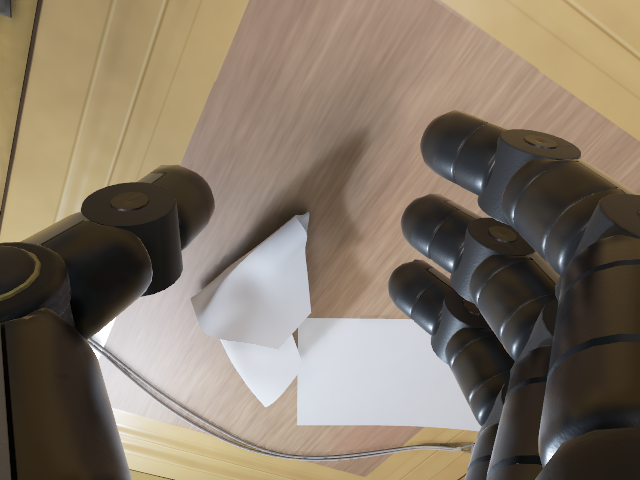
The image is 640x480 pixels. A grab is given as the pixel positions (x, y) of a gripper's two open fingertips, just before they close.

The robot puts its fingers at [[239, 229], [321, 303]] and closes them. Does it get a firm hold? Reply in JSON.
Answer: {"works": true}

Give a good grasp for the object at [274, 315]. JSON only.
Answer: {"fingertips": [[213, 263], [320, 332]]}

